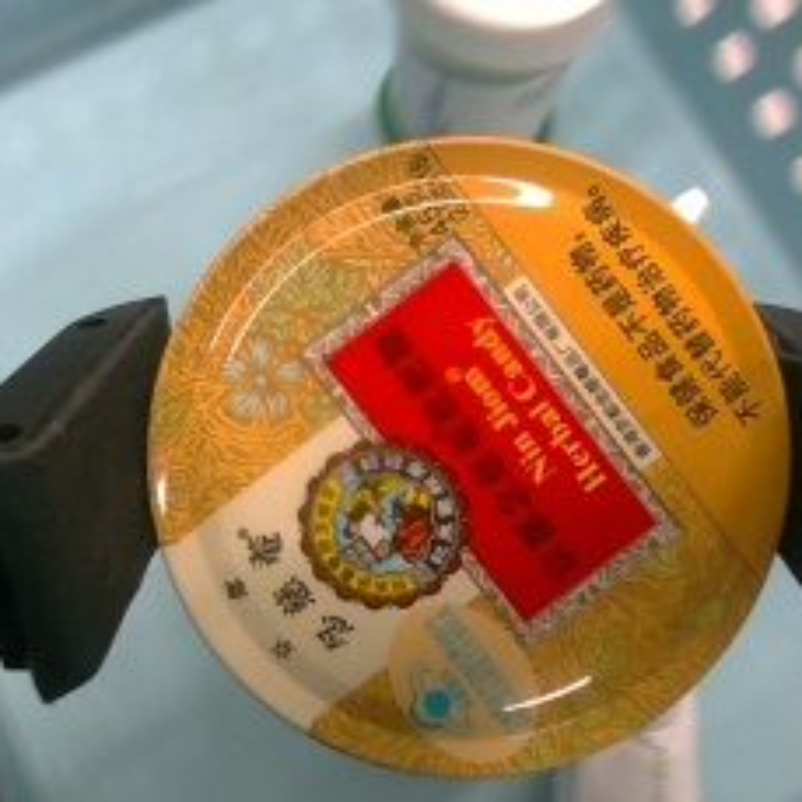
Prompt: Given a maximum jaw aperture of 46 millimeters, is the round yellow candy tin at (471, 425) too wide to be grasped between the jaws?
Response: yep

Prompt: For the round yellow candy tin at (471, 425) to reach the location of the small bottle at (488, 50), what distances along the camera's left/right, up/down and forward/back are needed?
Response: 7 millimeters to the right, 61 millimeters up, 48 millimeters forward

